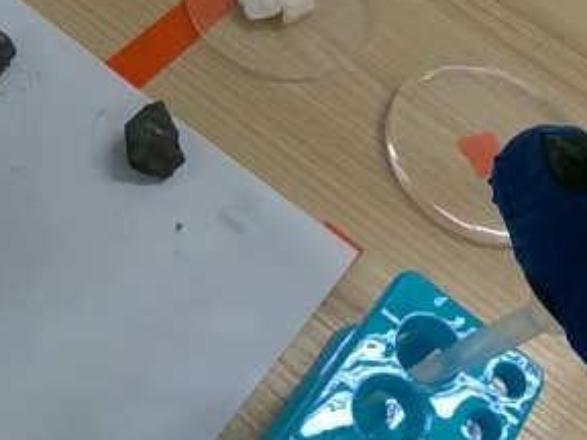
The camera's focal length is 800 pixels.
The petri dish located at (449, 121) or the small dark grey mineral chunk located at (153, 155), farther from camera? The petri dish
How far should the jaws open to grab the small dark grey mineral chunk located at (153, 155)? 20mm
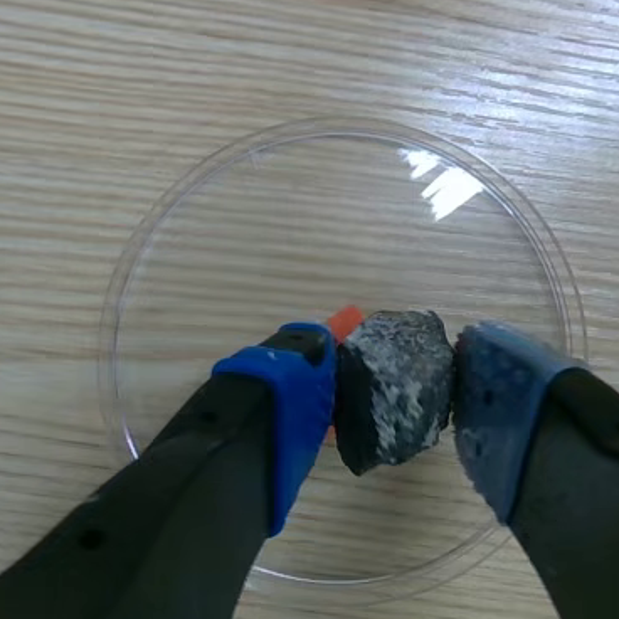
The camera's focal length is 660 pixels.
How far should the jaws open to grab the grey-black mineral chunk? 23mm
